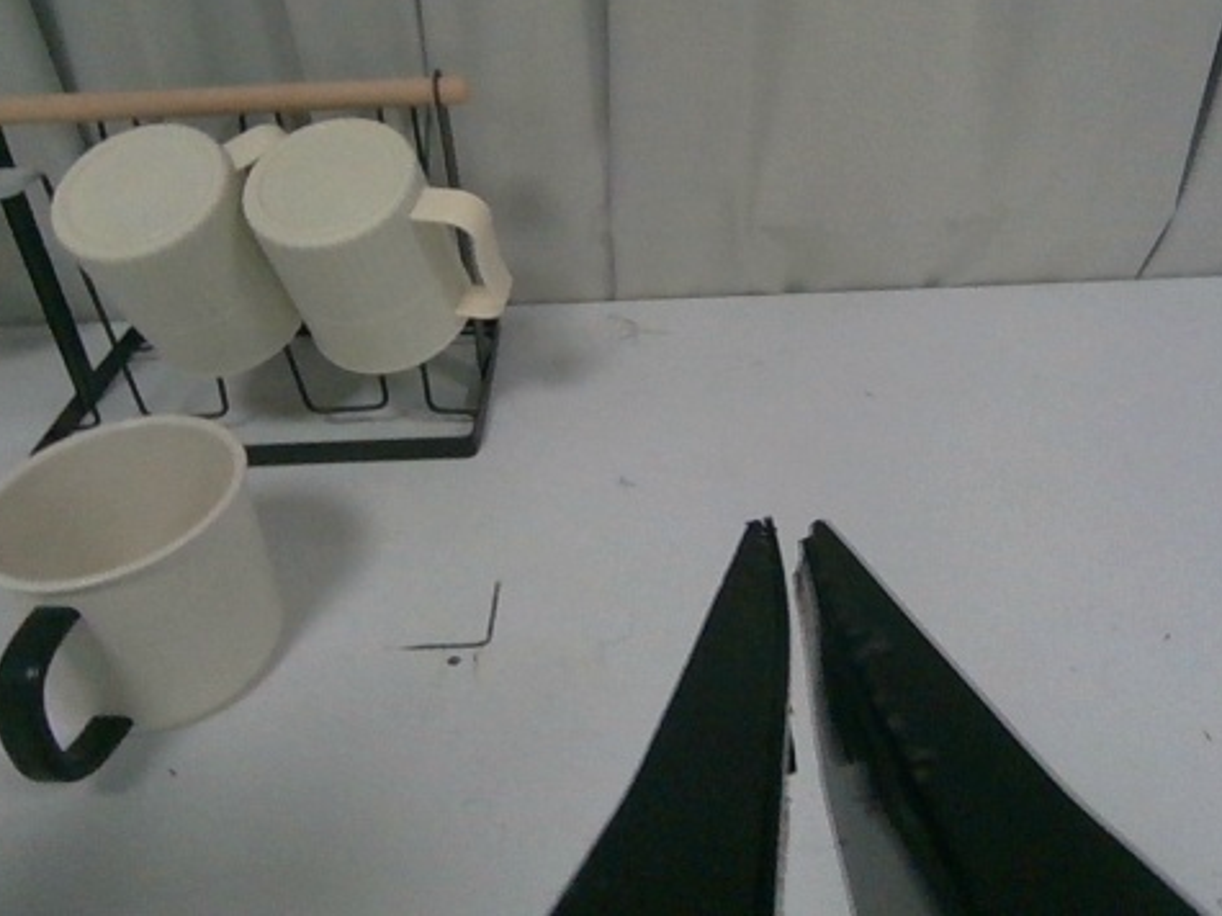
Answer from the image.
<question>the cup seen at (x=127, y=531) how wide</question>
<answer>8.5 centimetres</answer>
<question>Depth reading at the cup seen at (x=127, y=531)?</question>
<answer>41.9 centimetres</answer>
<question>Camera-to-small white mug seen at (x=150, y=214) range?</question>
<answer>42.7 centimetres</answer>
